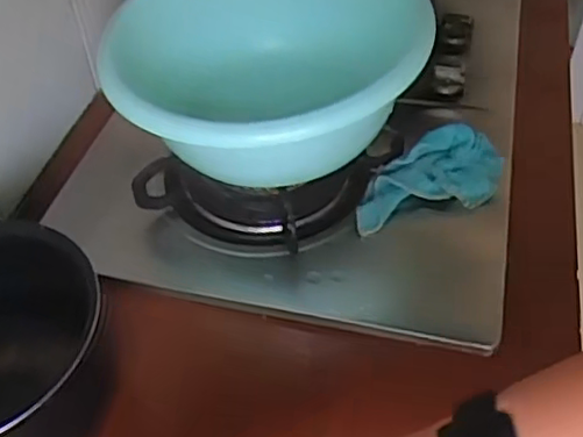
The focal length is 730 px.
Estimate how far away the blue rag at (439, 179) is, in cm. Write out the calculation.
Edges: (357, 207), (502, 170)
Actual span ≈ 13.2 cm
Span in pixels = sqrt((502 - 357)^2 + (207 - 170)^2) = 150 px
Depth = focal length * actual span / span in pixels = 730 * 13.2 / 150 = 64.2 cm
